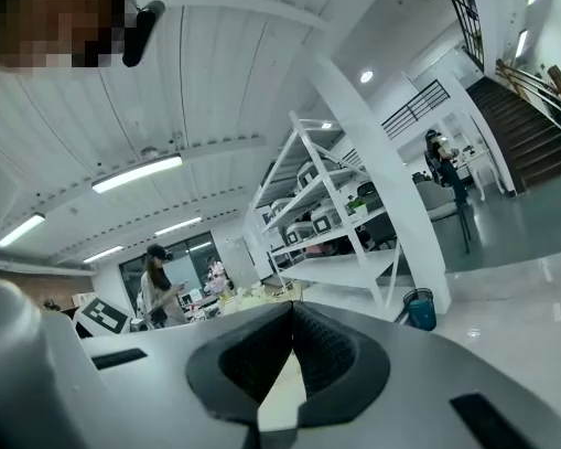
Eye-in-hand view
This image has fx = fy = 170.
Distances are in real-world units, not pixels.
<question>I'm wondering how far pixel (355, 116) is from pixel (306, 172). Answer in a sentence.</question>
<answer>The distance from pixel (306, 172) to pixel (355, 116) is 0.65 m.</answer>
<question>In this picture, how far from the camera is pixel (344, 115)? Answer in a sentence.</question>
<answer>The range from the camera to pixel (344, 115) is 1.23 m.</answer>
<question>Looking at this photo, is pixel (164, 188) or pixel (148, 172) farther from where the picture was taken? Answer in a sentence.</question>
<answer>Ranking pixel (164, 188) and pixel (148, 172) by depth, the farther comes out as pixel (164, 188).</answer>
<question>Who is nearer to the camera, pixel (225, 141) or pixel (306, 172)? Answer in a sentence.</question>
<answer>Between pixel (225, 141) and pixel (306, 172), the one closer to the camera is pixel (306, 172).</answer>
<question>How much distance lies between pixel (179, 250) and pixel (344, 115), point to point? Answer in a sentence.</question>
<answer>The estimated distance from pixel (344, 115) to pixel (179, 250) is 5.58 m.</answer>
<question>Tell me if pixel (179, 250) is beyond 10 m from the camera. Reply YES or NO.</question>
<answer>NO.</answer>
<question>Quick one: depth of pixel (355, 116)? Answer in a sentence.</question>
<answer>Measured from the camera, pixel (355, 116) is 1.16 m away.</answer>
